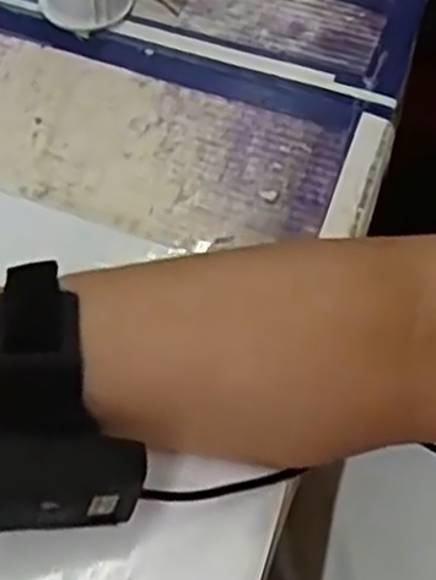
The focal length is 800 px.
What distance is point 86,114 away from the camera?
440 millimetres

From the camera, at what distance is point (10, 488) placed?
293 mm

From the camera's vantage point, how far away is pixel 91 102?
44.5 centimetres

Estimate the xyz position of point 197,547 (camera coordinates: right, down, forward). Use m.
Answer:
(-0.010, 0.102, 0.345)

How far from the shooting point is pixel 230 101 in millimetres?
450

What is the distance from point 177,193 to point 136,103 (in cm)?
6.7

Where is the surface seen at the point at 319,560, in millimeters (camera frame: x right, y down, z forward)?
(55, 149, 488)

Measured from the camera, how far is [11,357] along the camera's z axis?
297 mm

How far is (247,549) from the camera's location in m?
0.342

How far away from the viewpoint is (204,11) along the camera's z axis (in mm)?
485

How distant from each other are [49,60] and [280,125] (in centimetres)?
14.3

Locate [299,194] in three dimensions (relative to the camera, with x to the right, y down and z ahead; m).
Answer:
(0.042, -0.051, 0.422)

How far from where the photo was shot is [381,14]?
1.611ft

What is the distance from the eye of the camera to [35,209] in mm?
409
